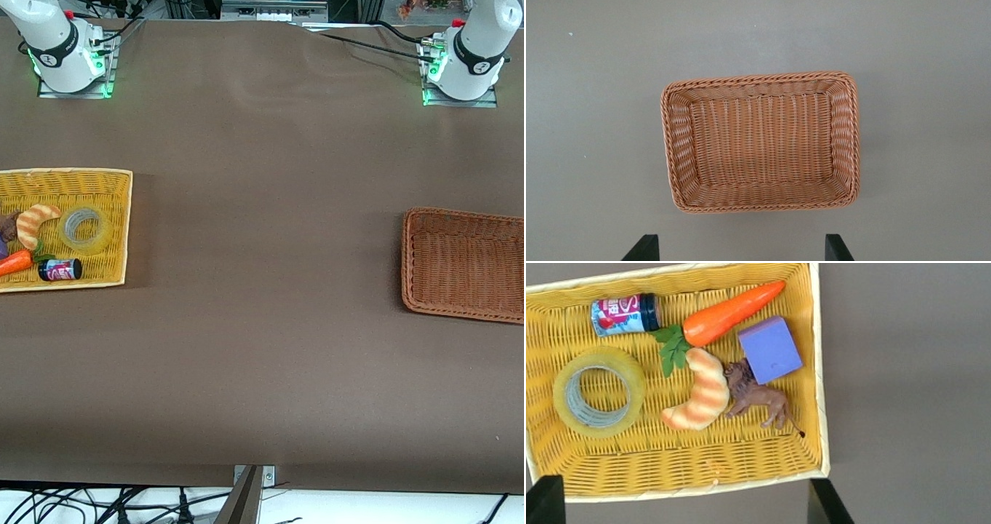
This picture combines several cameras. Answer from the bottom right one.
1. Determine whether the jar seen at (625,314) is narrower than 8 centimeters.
Yep.
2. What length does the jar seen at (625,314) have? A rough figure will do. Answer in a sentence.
At its longest, the jar seen at (625,314) measures roughly 8 centimeters.
